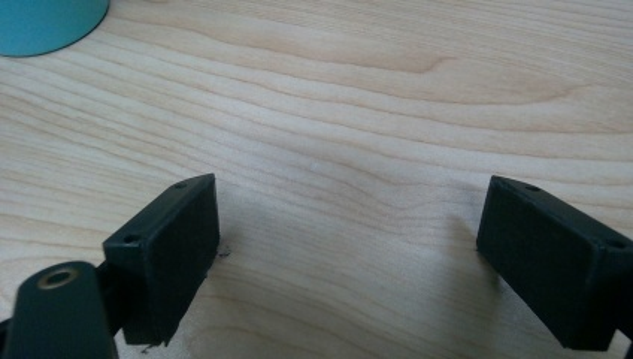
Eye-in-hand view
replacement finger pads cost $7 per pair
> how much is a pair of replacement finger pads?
$7 per pair
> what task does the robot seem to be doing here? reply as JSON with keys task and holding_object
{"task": "unclear, gripper is open over the table", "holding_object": false}
> the depth at point 278,53? Tell me briefly.
Measured from the camera, point 278,53 is 5.5 inches away.
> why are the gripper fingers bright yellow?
They're not yellow, they're black
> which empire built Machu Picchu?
The Inca Empire built Machu Picchu.
> Camera distance of the teal cup seen at 45,23? Use a full sentence.
Relative to the camera, the teal cup seen at 45,23 sits at a depth of 5.2 inches.
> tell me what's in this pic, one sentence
Two dark gripper fingers sit apart over a light wood-grain surface, with part of a rounded teal object in the top left corner.
